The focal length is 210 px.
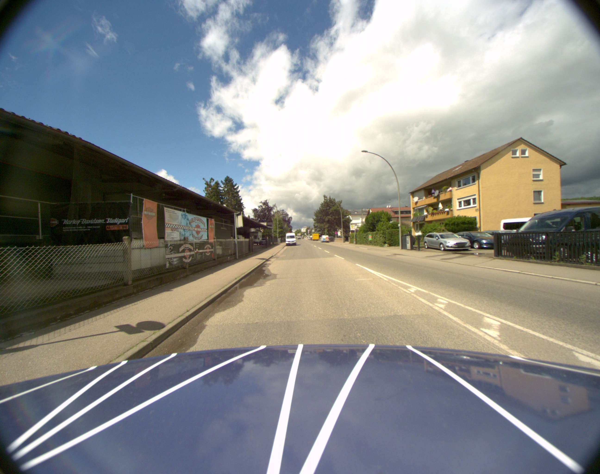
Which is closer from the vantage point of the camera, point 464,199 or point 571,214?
point 571,214

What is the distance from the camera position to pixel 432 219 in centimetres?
3387

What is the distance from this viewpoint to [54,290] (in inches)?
243

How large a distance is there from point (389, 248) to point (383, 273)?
632 inches

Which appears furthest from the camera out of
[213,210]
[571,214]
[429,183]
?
[429,183]

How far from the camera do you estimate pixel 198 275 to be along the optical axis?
30.1ft

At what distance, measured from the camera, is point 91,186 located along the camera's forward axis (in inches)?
393

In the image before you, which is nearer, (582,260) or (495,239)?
(582,260)

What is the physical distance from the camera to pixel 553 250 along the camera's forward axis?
8.74 metres

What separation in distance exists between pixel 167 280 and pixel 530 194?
3733 cm

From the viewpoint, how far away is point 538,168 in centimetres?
2526

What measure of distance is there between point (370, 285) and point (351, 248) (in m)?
19.9

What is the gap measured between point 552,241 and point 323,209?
157 ft

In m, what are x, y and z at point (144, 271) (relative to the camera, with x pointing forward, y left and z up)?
(7.58, 5.63, -1.15)

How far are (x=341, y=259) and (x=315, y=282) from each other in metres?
7.53

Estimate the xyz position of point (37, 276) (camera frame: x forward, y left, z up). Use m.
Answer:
(7.80, 9.76, -1.37)

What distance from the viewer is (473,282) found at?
7.10 metres

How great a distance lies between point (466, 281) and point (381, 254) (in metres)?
11.2

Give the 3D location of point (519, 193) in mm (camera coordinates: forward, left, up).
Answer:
(25176, -26064, 5484)

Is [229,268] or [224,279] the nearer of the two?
[224,279]

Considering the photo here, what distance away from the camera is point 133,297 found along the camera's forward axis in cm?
557

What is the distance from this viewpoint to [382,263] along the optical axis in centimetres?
1247

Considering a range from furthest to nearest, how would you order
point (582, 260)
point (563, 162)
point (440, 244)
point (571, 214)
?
point (563, 162) > point (440, 244) > point (571, 214) > point (582, 260)
